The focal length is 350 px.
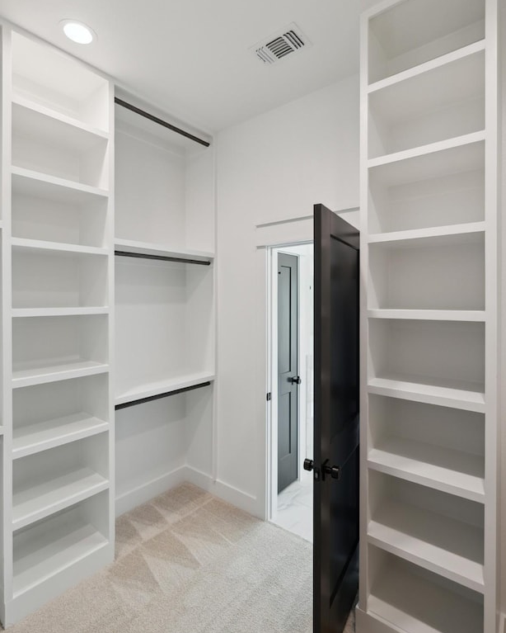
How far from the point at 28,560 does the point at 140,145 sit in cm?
287

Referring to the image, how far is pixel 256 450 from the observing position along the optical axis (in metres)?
2.72

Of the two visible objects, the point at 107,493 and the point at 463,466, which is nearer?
the point at 463,466

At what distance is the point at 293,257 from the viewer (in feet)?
10.9

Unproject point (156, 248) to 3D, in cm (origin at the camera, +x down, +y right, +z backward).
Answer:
(-49, -68, -249)

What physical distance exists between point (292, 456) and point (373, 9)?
3196mm

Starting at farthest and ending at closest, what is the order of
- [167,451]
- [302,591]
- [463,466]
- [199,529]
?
[167,451] → [199,529] → [302,591] → [463,466]

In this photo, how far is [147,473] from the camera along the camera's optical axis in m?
2.93

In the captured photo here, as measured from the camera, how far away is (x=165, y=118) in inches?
103

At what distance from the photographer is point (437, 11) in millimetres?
1594

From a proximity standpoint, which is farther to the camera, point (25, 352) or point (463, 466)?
point (25, 352)

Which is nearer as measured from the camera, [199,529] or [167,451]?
[199,529]

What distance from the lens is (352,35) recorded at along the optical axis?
180 cm

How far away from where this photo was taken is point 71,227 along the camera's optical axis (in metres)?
2.35

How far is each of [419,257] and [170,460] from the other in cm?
258

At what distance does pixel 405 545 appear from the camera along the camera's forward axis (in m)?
1.59

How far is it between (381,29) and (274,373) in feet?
7.06

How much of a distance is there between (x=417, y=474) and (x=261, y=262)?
1680 millimetres

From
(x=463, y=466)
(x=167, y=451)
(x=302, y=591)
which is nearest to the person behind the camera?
(x=463, y=466)

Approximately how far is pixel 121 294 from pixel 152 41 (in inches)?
63.5

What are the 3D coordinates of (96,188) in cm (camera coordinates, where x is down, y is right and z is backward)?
(-77, -94, -210)

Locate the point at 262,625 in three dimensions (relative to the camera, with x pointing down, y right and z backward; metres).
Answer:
(1.54, 0.05, -1.78)

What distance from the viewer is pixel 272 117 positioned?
2539 mm
